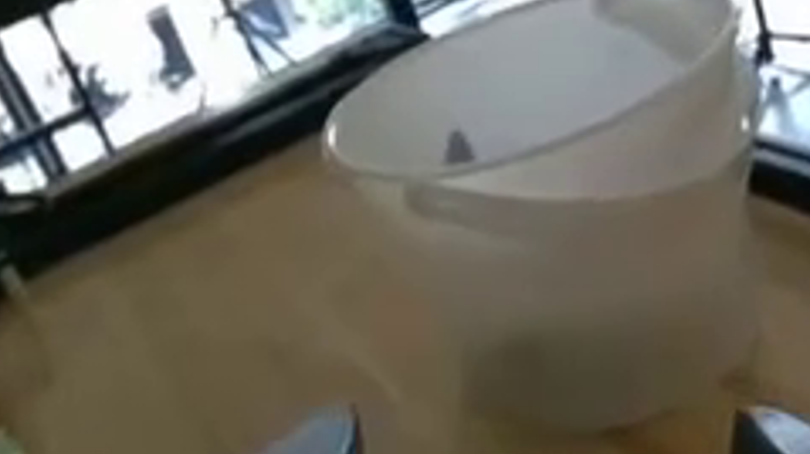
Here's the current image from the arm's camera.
From the image, the width of the white bucket is estimated at 11.2 centimeters.
